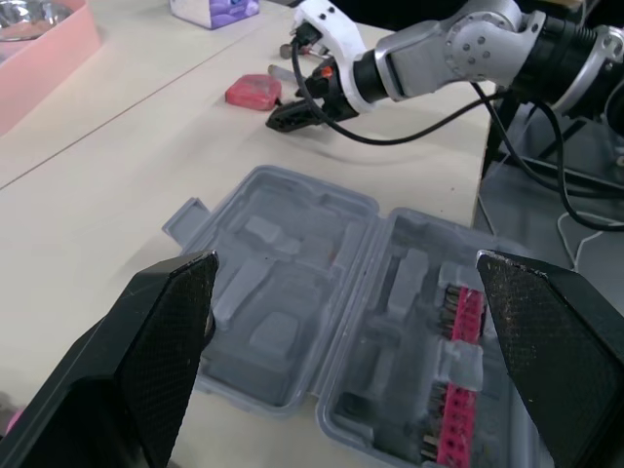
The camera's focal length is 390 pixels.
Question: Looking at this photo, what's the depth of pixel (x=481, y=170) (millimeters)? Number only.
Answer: 418

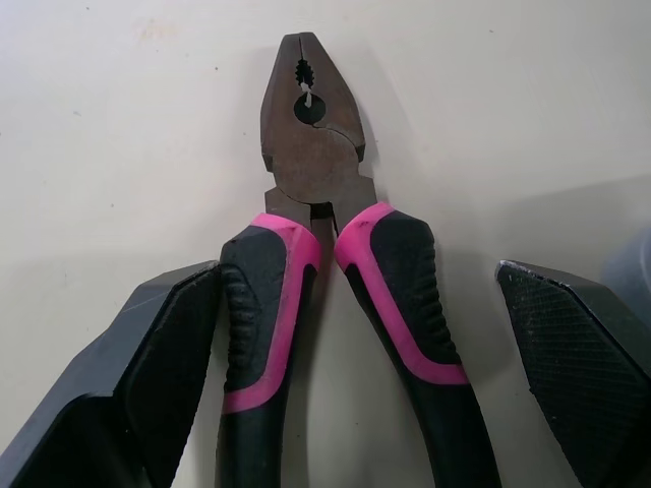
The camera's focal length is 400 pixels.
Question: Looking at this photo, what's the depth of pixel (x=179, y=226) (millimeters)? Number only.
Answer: 109

